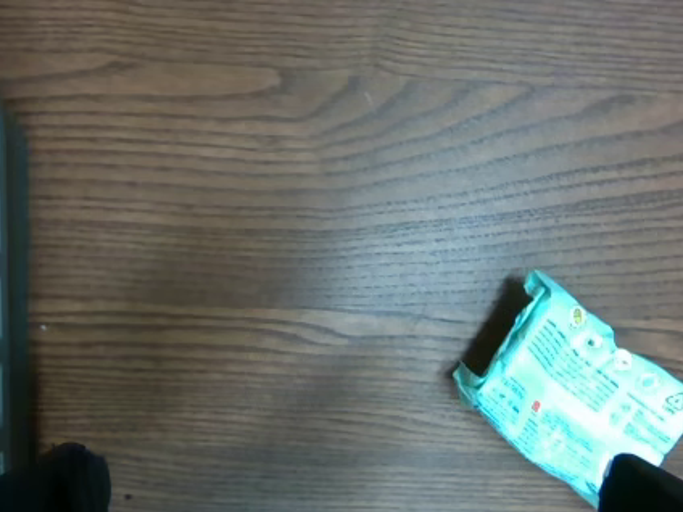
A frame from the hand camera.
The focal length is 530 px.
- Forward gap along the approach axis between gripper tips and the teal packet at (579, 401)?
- ~0.132 meters.
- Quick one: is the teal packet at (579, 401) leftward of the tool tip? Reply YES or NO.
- NO.
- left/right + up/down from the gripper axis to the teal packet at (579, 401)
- Right: 0.111 meters, then down: 0.086 meters.
